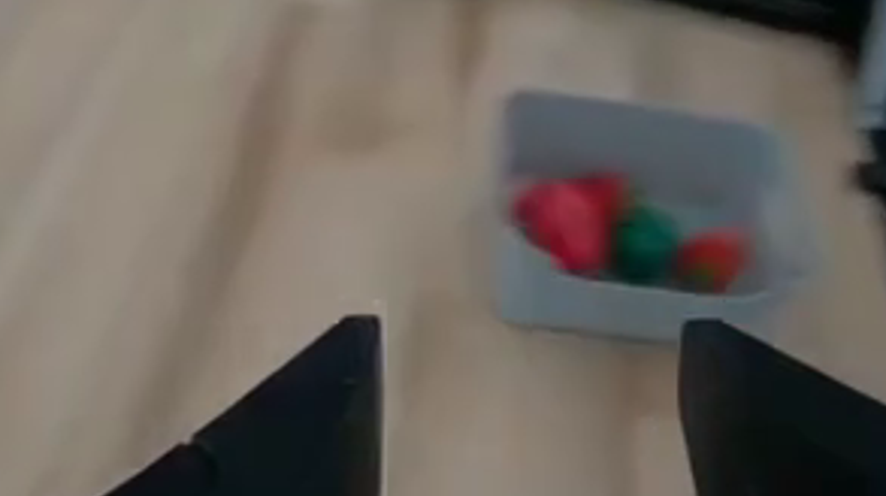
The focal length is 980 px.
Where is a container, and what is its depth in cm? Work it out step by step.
Location: (709, 164)
Edges: (498, 204), (810, 243)
Size in pixels = sqrt((810 - 498)^2 + (243 - 204)^2) = 314 px
Actual size: about 20.3 cm
Depth = focal length * actual size / size in pixels = 980 * 20.3 / 314 = 63.4 cm
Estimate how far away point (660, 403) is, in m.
0.595
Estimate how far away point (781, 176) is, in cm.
64.9
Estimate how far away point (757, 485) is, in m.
0.085
